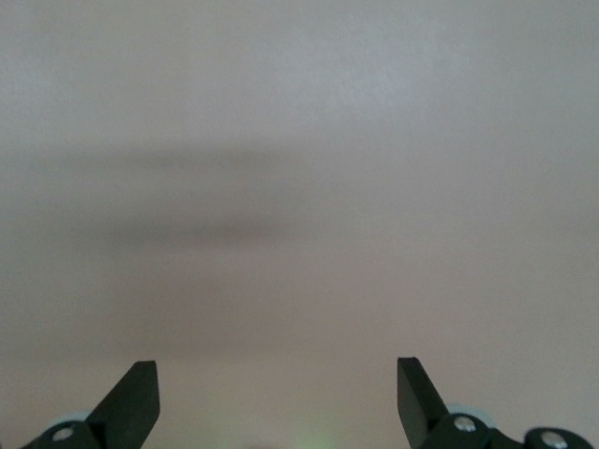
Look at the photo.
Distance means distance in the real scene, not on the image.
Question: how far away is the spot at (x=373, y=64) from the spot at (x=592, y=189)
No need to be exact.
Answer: 38 cm

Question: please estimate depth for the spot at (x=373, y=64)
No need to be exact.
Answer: 55 cm

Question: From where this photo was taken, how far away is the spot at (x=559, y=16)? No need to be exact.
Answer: 53 cm

